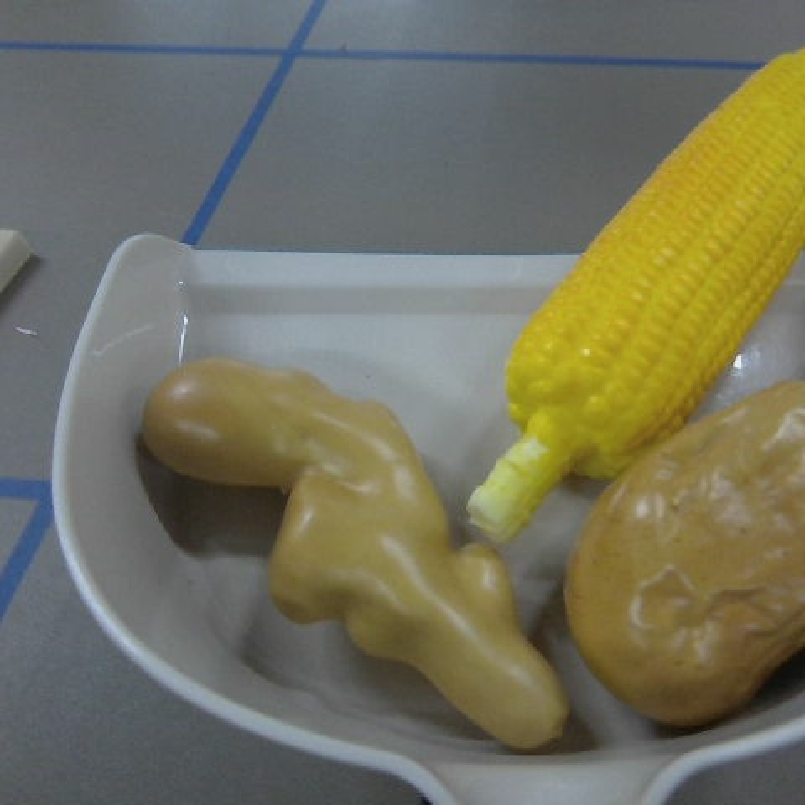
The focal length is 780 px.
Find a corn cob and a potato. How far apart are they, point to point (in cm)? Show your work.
Corn cob: at (705, 238), depth ≈ 23.1 cm
Potato: at (753, 529), depth ≈ 17.7 cm
Offset in the image plane ≈ 7.8 cm
Depth offset = 23.1 - 17.7 = 5.4 cm
Distance = √(offset in the image plane² + depth offset²) = √(7.8² + 5.4²) = 9.5 cm
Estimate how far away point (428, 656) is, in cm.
18.7
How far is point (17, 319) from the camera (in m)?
0.37
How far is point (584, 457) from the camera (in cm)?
22.3
